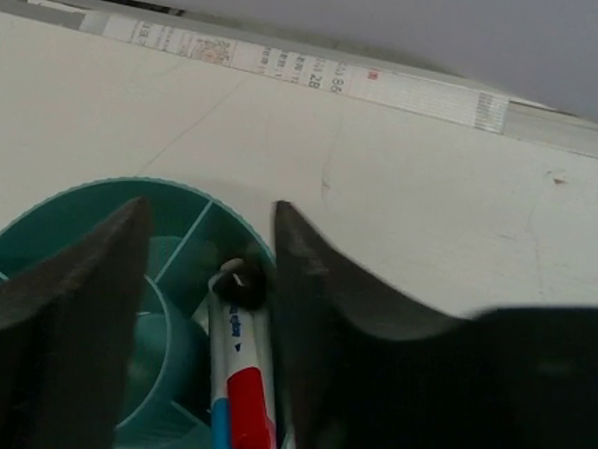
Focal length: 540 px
<question>Quick one: lateral offset from the jaws to the round teal plastic divided organizer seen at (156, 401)? Measure in cm. A rough figure will do. Tell me briefly.</question>
<answer>Estimate: 2 cm left.</answer>
<question>what is distance of the round teal plastic divided organizer to the camera
Measure in cm. A rough figure will do. Tell me briefly.</question>
<answer>About 18 cm.</answer>
